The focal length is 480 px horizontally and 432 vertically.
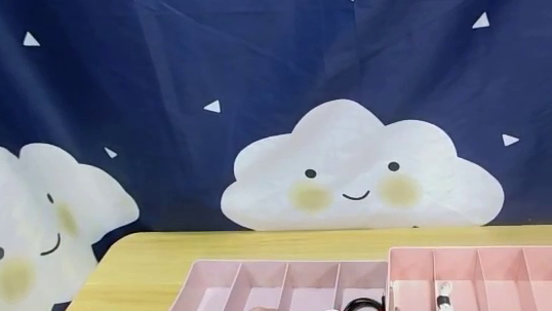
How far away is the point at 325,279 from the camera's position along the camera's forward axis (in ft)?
2.29

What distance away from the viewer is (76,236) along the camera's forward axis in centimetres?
83.9

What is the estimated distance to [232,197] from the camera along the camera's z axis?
819mm

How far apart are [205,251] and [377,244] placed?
0.29 m

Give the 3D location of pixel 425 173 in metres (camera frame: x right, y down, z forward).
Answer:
(0.236, 0.031, 0.735)

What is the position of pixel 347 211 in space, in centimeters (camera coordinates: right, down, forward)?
(11.9, 10.5, 79.7)

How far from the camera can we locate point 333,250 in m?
0.79

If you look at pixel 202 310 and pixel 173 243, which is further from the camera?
pixel 173 243

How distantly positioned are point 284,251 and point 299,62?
0.33 m

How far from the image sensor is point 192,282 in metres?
0.73

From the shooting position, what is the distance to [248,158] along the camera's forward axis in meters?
0.77

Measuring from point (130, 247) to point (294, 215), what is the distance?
30.6 cm

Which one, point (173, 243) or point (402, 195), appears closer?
point (402, 195)

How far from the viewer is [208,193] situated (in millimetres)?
826

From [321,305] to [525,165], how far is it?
38.8 cm

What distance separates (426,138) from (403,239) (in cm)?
20.8

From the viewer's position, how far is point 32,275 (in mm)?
740

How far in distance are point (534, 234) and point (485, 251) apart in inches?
7.56

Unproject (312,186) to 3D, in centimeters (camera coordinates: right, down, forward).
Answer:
(5.9, 5.7, 78.1)

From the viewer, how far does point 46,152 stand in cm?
81.3
